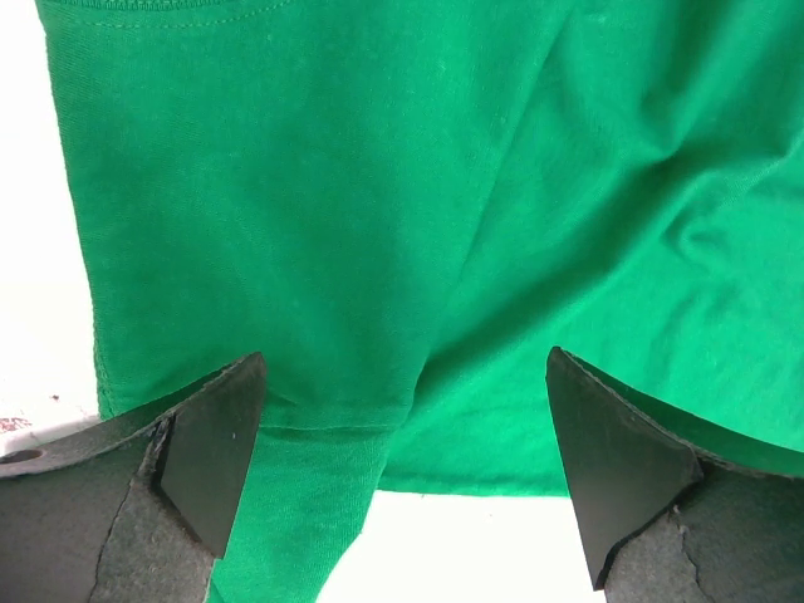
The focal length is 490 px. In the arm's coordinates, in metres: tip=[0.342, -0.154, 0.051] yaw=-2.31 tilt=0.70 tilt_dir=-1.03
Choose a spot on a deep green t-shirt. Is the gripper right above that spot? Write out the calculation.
Deep green t-shirt: at (411, 195)
Where the gripper would land: (383, 336)
Offset right in the picture ≈ 0.009 m
Offset up in the picture ≈ 0.051 m
Picture right, in the arm's axes = (cos(yaw), sin(yaw)) = (cos(-2.31), sin(-2.31)) = (-0.674, -0.739)
Picture up, in the arm's axes = (-sin(yaw), cos(yaw)) = (0.739, -0.674)
Move = offset right × picture right + offset up × picture up = 0.009 × (-0.674, -0.739) + 0.051 × (0.739, -0.674) = (0.032, -0.041) m
Goal = tip + move = (0.342, -0.154) + (0.032, -0.041) = (0.374, -0.195) m
Distance to move = √(0.032² + (-0.041)²) = 0.052 m
Lined up (within 0.02 m)? 0.052 ≥ 0.02, so no
